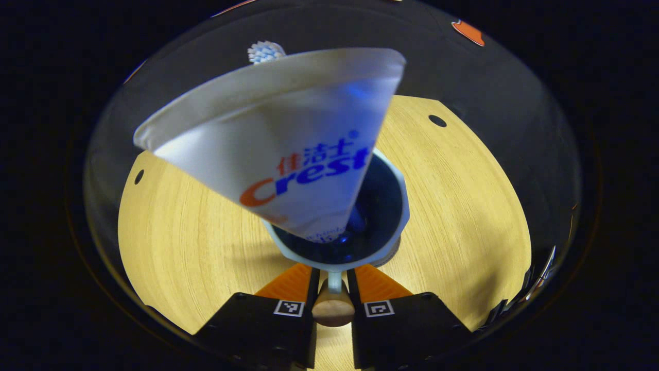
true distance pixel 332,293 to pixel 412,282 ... 13.9 centimetres
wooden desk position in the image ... 463,206
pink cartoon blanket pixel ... not in frame
